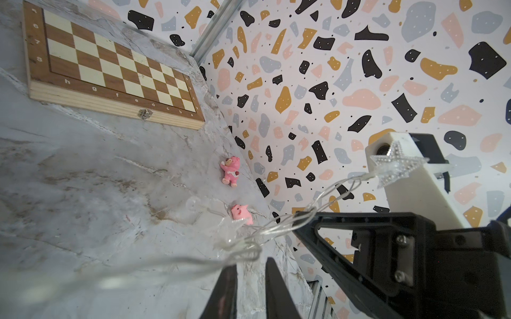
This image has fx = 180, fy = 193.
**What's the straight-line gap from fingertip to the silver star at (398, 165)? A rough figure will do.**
136 mm.

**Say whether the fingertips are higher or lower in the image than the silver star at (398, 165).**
Lower.

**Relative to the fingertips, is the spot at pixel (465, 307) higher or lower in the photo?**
Lower.

